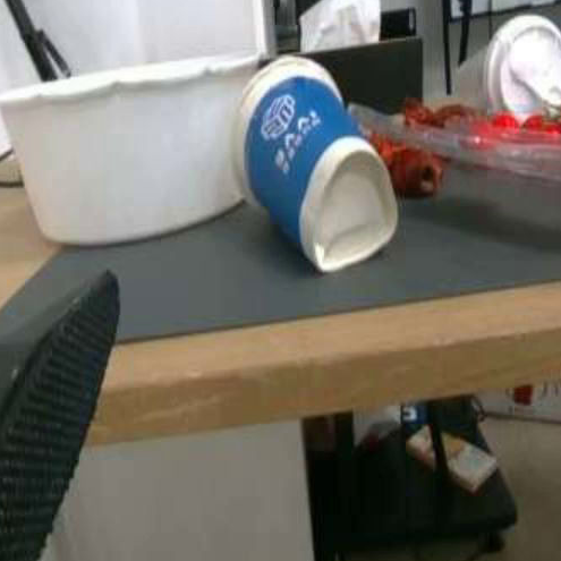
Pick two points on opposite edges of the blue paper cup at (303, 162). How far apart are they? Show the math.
True span ≈ 12.3 cm
Opposite edges: (253, 79), (362, 259)
Span in the image = √((362 - 253)² + (259 - 79)²) = 210 px
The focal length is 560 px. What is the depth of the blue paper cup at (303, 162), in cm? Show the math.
Depth = focal length · true span / span in the image = 560 · 12.3 / 210 = 32.8 cm
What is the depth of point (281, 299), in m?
0.287
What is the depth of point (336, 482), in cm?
122.2
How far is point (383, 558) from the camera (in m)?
1.145
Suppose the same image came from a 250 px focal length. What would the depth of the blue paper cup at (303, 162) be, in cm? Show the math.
Depth = focal length · true span / span in the image = 250 · 12.3 / 210 = 14.6 cm
